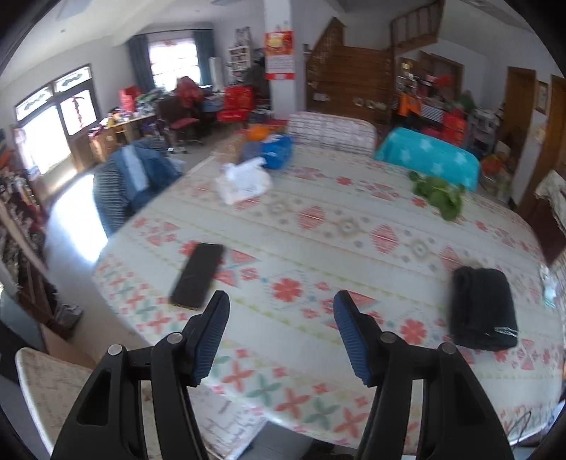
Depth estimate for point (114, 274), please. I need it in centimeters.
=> Looks like 42.3 cm.
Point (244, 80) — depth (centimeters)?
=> 228.7 cm.
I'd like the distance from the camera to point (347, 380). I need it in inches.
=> 10.4 in or so.
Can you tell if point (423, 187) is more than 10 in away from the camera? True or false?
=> true
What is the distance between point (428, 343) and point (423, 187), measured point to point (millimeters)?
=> Close to 483 mm.
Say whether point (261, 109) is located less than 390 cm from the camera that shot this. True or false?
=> true
